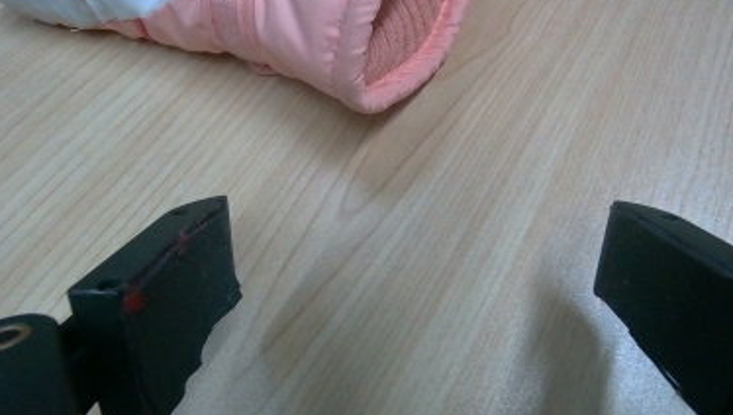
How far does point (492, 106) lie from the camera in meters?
0.136

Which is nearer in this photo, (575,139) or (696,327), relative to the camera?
(696,327)

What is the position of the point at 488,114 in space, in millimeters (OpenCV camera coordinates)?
(39, -30, 135)

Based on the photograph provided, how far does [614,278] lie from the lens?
0.086 metres

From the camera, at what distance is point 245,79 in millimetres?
155

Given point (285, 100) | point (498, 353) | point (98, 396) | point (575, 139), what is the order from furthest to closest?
point (285, 100) > point (575, 139) > point (498, 353) > point (98, 396)

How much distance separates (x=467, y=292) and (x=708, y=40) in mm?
123

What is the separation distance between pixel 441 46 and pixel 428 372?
0.104 m

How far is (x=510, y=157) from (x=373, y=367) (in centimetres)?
7.2

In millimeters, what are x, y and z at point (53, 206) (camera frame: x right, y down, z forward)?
(-100, 0, 137)

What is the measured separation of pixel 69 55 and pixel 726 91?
237 millimetres

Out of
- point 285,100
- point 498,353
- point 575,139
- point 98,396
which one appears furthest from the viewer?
point 285,100

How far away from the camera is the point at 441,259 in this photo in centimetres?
11.4

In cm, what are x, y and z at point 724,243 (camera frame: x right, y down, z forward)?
(6.0, 0.6, 6.9)

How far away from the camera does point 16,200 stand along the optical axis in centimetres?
14.0

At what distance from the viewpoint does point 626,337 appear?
0.099 metres

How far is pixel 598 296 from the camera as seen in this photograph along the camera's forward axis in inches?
4.07

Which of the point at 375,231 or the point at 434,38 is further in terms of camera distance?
the point at 434,38

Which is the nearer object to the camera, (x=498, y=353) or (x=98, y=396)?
(x=98, y=396)

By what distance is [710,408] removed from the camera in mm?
65

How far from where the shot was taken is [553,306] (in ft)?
0.342

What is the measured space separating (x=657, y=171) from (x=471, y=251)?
2.34 inches

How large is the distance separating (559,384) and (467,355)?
0.021 metres
